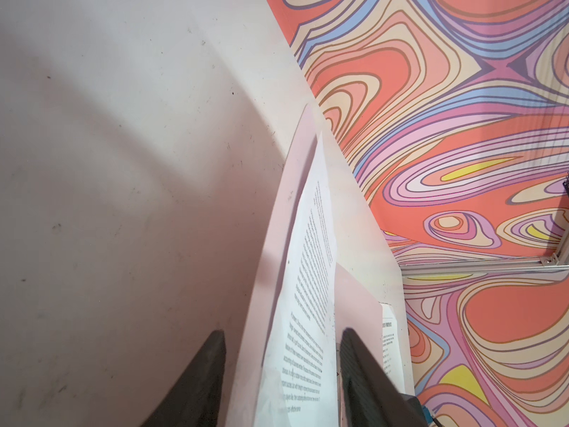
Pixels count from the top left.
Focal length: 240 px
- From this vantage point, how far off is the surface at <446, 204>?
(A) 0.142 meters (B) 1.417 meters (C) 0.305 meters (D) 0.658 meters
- D
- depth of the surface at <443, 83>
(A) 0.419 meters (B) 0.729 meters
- A
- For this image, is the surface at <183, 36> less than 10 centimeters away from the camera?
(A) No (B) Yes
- A
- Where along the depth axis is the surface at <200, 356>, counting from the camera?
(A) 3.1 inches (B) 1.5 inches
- A
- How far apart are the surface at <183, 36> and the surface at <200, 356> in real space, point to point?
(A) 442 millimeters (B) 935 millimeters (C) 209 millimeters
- C
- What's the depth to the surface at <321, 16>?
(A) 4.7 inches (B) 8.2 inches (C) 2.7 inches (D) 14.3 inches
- D
